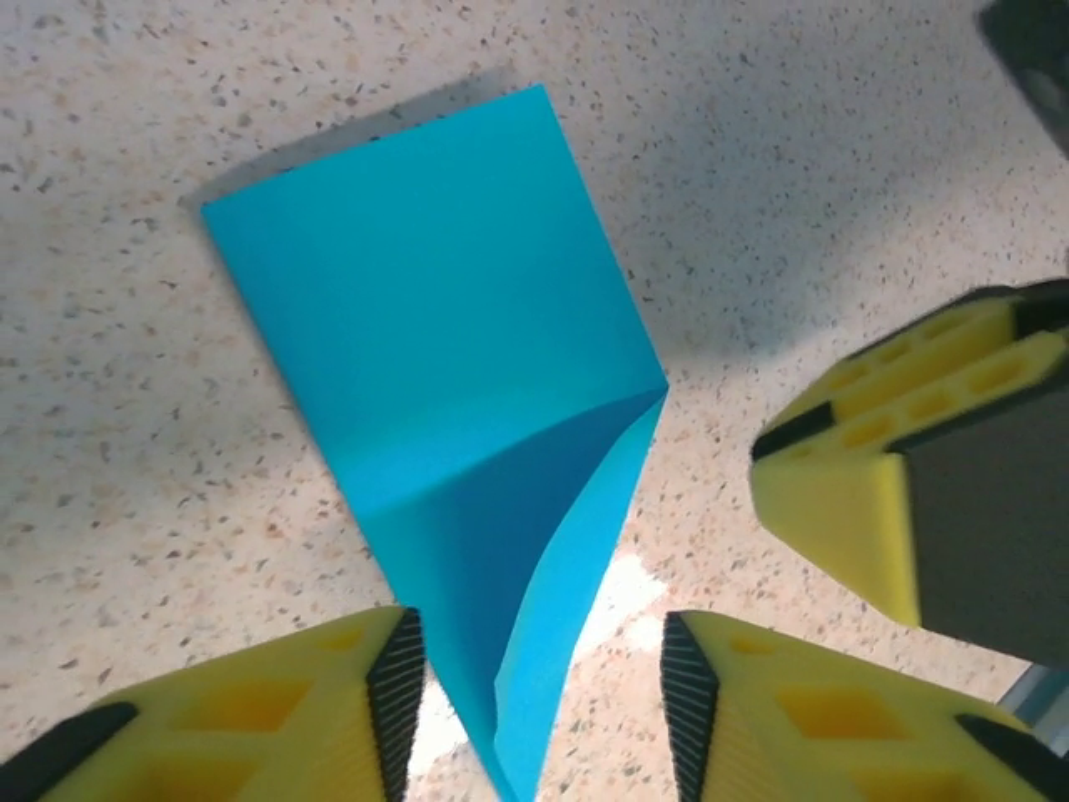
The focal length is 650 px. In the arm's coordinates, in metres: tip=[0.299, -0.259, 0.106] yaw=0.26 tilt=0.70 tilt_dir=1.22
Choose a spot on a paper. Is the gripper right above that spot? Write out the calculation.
Paper: at (428, 279)
Spot straight below the gripper: (397, 552)
Offset right in the image ~ 0.005 m
Offset up in the image ~ 0.073 m
Image right, in the arm's axes = (cos(yaw), sin(yaw)) = (cos(0.26), sin(0.26)) = (0.966, 0.257)
Image up, in the arm's axes = (-sin(yaw), cos(yaw)) = (-0.257, 0.966)
Move = offset right * image right + offset up * image up = 0.005 * (0.966, 0.257) + 0.073 * (-0.257, 0.966) = (-0.014, 0.072) m
Target = tip + move = (0.299, -0.259) + (-0.014, 0.072) = (0.285, -0.187) m
Distance to move = sqrt((-0.014)**2 + 0.072**2) = 0.073 m
Lined up (within 0.02 m)? 0.073 >= 0.02, so no
